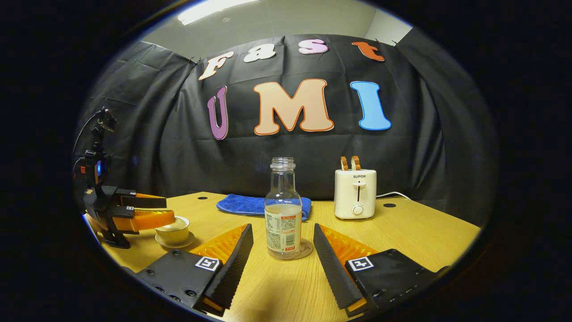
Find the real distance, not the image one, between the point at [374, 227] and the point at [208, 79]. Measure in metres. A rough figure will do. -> 1.26 m
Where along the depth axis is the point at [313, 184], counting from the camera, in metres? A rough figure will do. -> 0.60 m
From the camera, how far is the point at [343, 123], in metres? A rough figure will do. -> 0.55 m
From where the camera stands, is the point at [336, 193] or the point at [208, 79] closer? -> the point at [336, 193]
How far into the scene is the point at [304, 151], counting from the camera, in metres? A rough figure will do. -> 0.60 m
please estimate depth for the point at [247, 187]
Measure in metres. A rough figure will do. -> 0.69 m
